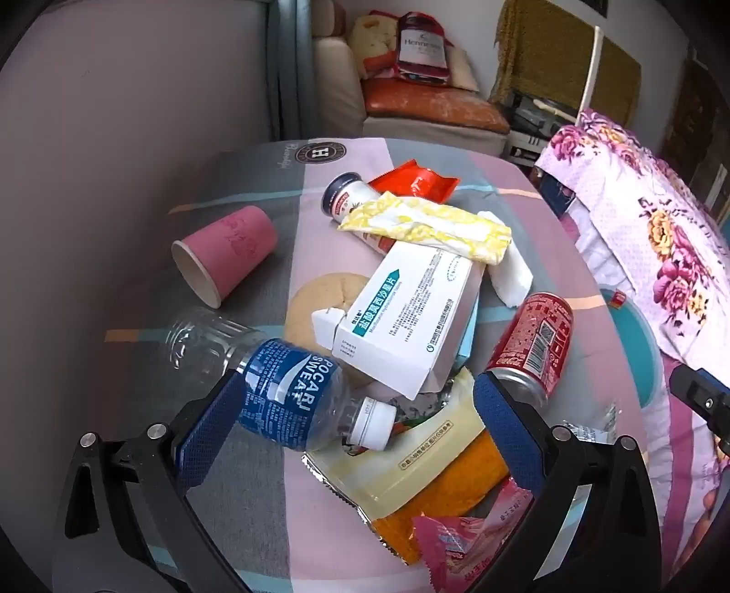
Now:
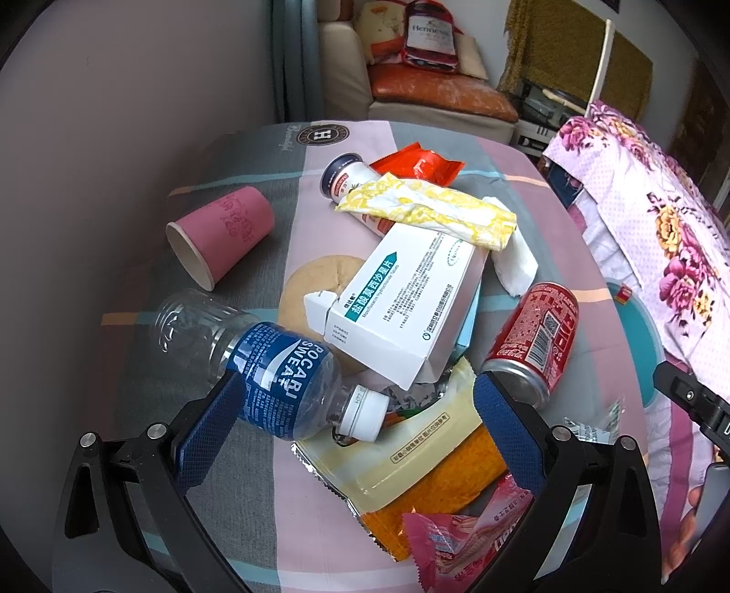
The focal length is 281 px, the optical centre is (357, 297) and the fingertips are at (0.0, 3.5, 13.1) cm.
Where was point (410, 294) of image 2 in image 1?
[413, 310]
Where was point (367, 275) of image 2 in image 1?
[372, 292]
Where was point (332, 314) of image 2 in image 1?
[340, 330]
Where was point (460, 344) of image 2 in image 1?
[461, 355]
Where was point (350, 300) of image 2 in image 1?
[357, 316]
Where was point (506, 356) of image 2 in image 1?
[505, 364]
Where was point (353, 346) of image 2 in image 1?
[360, 360]
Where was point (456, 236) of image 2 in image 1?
[454, 252]
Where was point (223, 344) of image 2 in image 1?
[235, 361]
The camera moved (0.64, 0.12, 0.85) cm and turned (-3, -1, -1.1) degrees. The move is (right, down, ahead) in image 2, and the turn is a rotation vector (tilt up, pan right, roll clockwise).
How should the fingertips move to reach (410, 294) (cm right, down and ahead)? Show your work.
Match in image 1: (413, 310)
Lens distortion: small
With the camera's turn undone = (413, 310) rotated by (3, 1, 1.1) degrees = (418, 296)
Disparity in x = 418 - 410 = 8 px, too small to triangulate
Depth by eye ≈ 16.2 cm
Right of the camera = (x - centre x) * depth / focal length = (410 - 357) * 16.2 / 281 = 3.1 cm
Down from the camera = (y - centre y) * depth / focal length = (294 - 297) * 16.2 / 281 = -0.2 cm
Offset = (right, down, depth) - fingertips = (3.1, -0.2, 16.2) - (0.0, 3.5, 13.1) = (3.1, -3.7, 3.1) cm
Between the fingers? no
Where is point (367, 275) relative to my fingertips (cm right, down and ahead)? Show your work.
Match in image 1: (372, 292)
Lens distortion: small
With the camera's turn undone = (372, 292) rotated by (3, 1, 1.1) degrees = (377, 278)
Disparity in x = 377 - 367 = 10 px
Pixels from centre = 377 - 357 = 20 px
Depth = (focal length * move right - pixels from centre * move ahead) / disparity = (281 * 0.64 - 20 * 0.85) / 10 = (179.84 - 17) / 10 = 162.84 / 10 = 16.3 cm
Right of the camera = (x - centre x) * depth / focal length = (367 - 357) * 16.3 / 281 = 0.6 cm
Down from the camera = (y - centre y) * depth / focal length = (275 - 297) * 16.3 / 281 = -1.3 cm
Offset = (right, down, depth) - fingertips = (0.6, -1.3, 16.3) - (0.0, 3.5, 13.1) = (0.6, -4.8, 3.2) cm
Between the fingers? no
